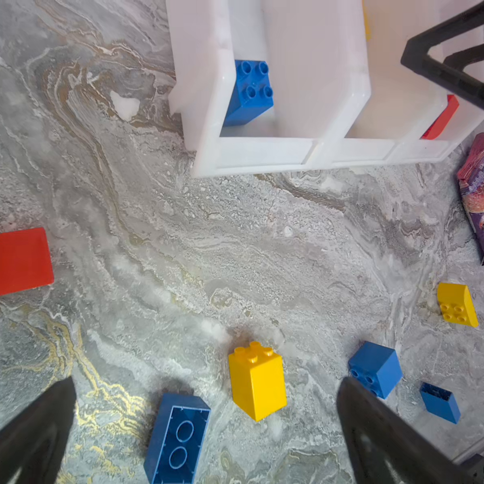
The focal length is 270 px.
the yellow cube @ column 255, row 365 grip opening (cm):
4.3
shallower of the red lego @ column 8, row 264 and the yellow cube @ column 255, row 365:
red lego
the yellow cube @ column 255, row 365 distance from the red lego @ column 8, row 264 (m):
0.177
